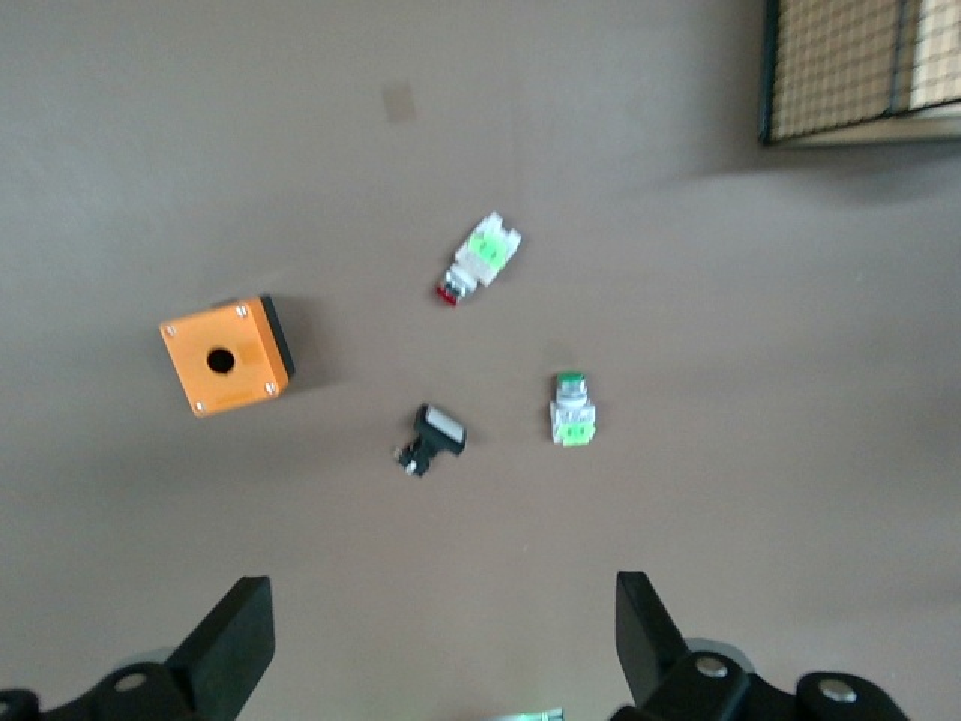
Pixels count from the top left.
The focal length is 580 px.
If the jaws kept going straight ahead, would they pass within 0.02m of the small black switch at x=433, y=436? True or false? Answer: false
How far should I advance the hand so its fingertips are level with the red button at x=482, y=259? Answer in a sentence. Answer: Depth-wise, along the approach, the red button at x=482, y=259 lies in front of the fingers by 33.7cm.
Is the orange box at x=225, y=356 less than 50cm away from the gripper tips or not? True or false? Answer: true
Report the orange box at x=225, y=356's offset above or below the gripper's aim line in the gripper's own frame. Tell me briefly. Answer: Shift 4.4cm up.
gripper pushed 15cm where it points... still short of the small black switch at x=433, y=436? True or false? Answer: true
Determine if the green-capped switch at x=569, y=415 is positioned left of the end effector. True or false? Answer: false
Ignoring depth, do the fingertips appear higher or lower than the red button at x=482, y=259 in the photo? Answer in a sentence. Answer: The fingertips are lower in the photo.
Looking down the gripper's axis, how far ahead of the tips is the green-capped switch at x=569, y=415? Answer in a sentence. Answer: Only counting the approach direction, the green-capped switch at x=569, y=415 is forward of the fingertip plane by 37.1cm.
